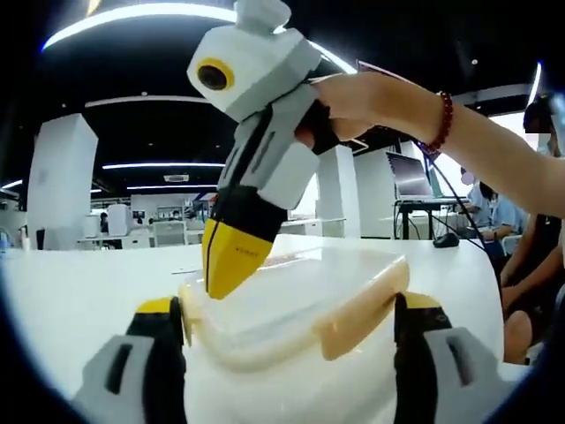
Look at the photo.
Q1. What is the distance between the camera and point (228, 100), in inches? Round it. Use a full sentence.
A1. Point (228, 100) sits 4 inches from the camera.

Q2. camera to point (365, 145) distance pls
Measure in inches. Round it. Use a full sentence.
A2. Point (365, 145) lies at roughly 165 inches from the camera.

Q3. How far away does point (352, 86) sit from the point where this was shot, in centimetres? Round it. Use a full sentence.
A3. Point (352, 86) lies at roughly 11 centimetres from the camera.

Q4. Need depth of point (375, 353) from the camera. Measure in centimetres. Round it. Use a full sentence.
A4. From the lens, point (375, 353) is about 11 centimetres away.

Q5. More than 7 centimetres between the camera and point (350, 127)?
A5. yep

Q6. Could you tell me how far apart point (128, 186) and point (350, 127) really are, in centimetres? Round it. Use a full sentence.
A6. From point (128, 186) to point (350, 127) it is 638 centimetres.

